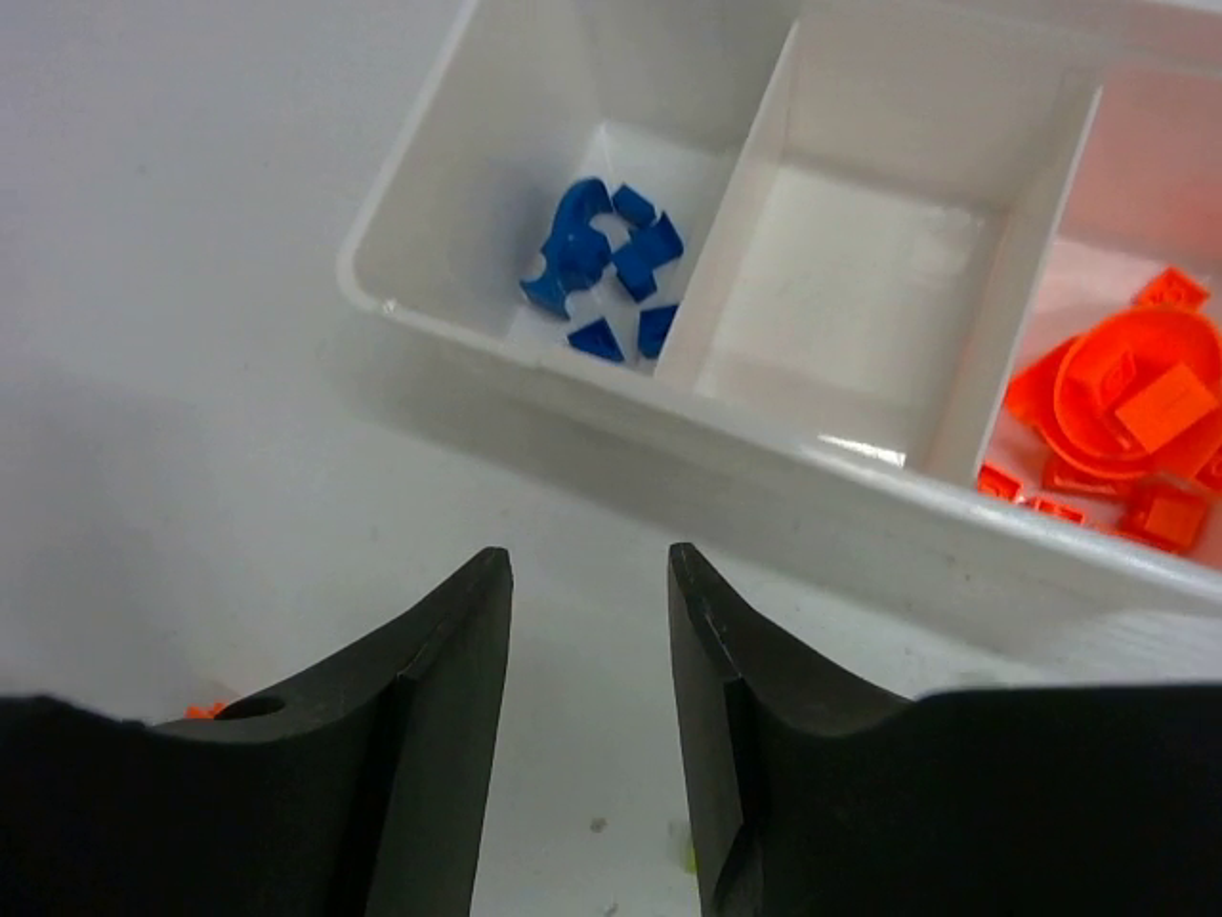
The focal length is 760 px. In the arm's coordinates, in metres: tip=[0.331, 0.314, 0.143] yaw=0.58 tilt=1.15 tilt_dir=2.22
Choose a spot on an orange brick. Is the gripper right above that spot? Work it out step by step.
Orange brick: at (1173, 402)
Where the gripper would land: (656, 610)
Gap right in the picture ≈ 0.153 m
Gap up in the picture ≈ 0.051 m
Picture right, in the arm's axes = (cos(yaw), sin(yaw)) = (cos(0.58), sin(0.58)) = (0.836, 0.548)
Picture up, in the arm's axes = (-sin(yaw), cos(yaw)) = (-0.548, 0.836)
Move = gap right · picture right + gap up · picture up = 0.153 · (0.836, 0.548) + 0.051 · (-0.548, 0.836) = (0.100, 0.126) m
Target = tip + move = (0.331, 0.314) + (0.100, 0.126) = (0.431, 0.440) m
Length of the move = √(0.100² + 0.126²) = 0.161 m
Lined up (within 0.02 m)? 0.161 ≥ 0.02, so no
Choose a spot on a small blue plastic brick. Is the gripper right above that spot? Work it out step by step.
Small blue plastic brick: at (596, 339)
Where the gripper would land: (656, 610)
Gap right in the picture ≈ -0.018 m
Gap up in the picture ≈ 0.097 m
Picture right, in the arm's axes = (cos(yaw), sin(yaw)) = (cos(0.58), sin(0.58)) = (0.836, 0.548)
Picture up, in the arm's axes = (-sin(yaw), cos(yaw)) = (-0.548, 0.836)
Move = gap right · picture right + gap up · picture up = -0.018 · (0.836, 0.548) + 0.097 · (-0.548, 0.836) = (-0.068, 0.071) m
Target = tip + move = (0.331, 0.314) + (-0.068, 0.071) = (0.263, 0.385) m
Length of the move = √((-0.068)² + 0.071²) = 0.098 m
Lined up (within 0.02 m)? 0.098 ≥ 0.02, so no
